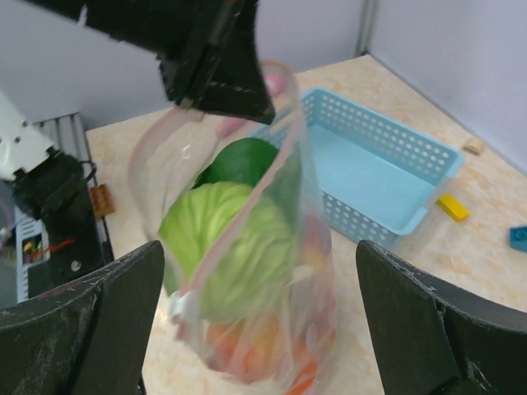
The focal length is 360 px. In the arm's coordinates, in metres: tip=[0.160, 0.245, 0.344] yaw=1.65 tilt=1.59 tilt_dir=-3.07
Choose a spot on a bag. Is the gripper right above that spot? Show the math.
Bag: at (226, 192)
Going straight down, the gripper lands at: (255, 357)
Gap right in the picture ~ -0.021 m
Gap up in the picture ~ 0.073 m
Picture right, in the arm's axes = (cos(yaw), sin(yaw)) = (cos(1.65), sin(1.65)) = (-0.079, 0.997)
Picture up, in the arm's axes = (-sin(yaw), cos(yaw)) = (-0.997, -0.079)
Move = gap right * picture right + gap up * picture up = -0.021 * (-0.079, 0.997) + 0.073 * (-0.997, -0.079) = (-0.071, -0.027) m
Target = tip + move = (0.160, 0.245) + (-0.071, -0.027) = (0.089, 0.218) m
Distance to move = sqrt((-0.071)**2 + (-0.027)**2) = 0.076 m
Lined up (within 0.02 m)? 0.076 >= 0.02, so no
